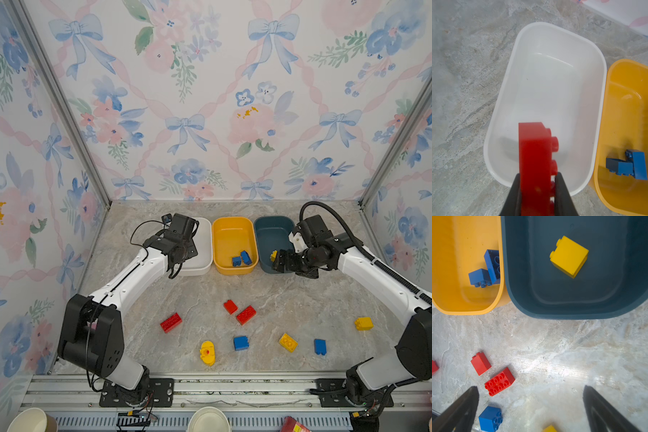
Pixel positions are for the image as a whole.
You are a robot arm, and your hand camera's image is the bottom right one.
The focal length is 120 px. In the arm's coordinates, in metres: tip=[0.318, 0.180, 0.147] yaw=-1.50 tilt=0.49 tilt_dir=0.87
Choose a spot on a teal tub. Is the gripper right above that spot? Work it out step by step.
Teal tub: at (509, 272)
Going straight down, the gripper lands at: (556, 344)
Error right in the picture ≈ -0.054 m
Error up in the picture ≈ 0.104 m
Picture right, in the arm's axes = (cos(yaw), sin(yaw)) = (cos(-1.50), sin(-1.50)) = (0.071, -0.997)
Picture up, in the arm's axes = (-sin(yaw), cos(yaw)) = (0.997, 0.071)
Move = error right × picture right + error up × picture up = -0.054 × (0.071, -0.997) + 0.104 × (0.997, 0.071) = (0.100, 0.061) m
Target = tip + move = (0.318, 0.180) + (0.100, 0.061) = (0.418, 0.241) m
Distance to move = √(0.100² + 0.061²) = 0.117 m
Lined up (within 0.02 m)? 0.117 ≥ 0.02, so no
